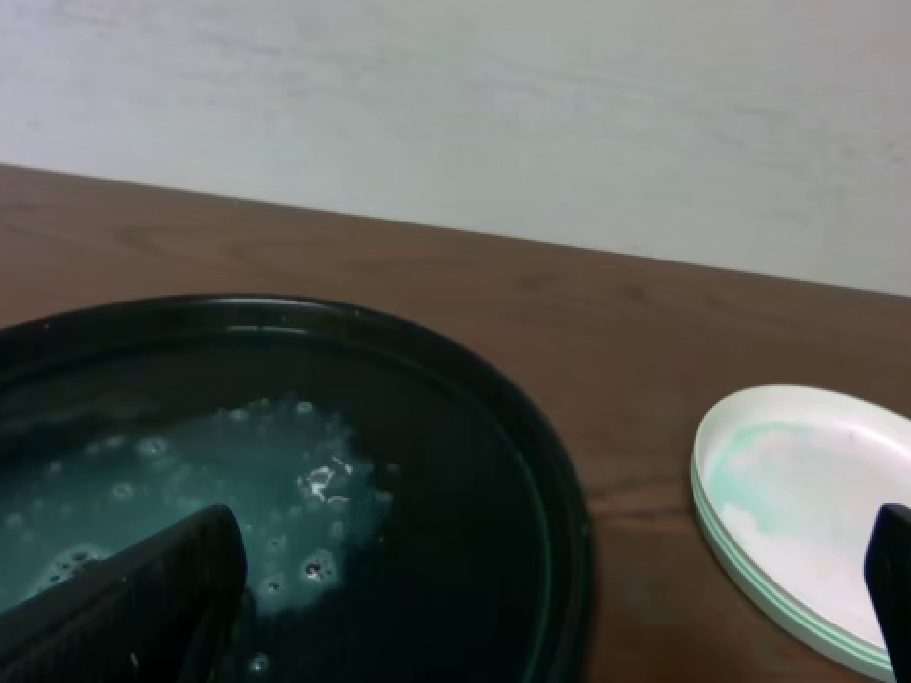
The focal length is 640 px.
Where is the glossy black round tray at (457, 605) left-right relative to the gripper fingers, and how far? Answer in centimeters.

For the glossy black round tray at (457, 605): 3.8 centimeters to the left.

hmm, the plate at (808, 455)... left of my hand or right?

From what I can see, right.

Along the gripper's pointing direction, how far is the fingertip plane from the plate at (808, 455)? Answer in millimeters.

The plate at (808, 455): 240 millimeters.

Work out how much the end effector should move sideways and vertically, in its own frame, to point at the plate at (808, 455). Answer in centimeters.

In the end effector's frame, pointing the fingers straight at the plate at (808, 455) calls for a shift of 15.6 centimeters to the right and 15.3 centimeters down.

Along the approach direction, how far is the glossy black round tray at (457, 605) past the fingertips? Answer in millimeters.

The glossy black round tray at (457, 605): 122 millimeters.

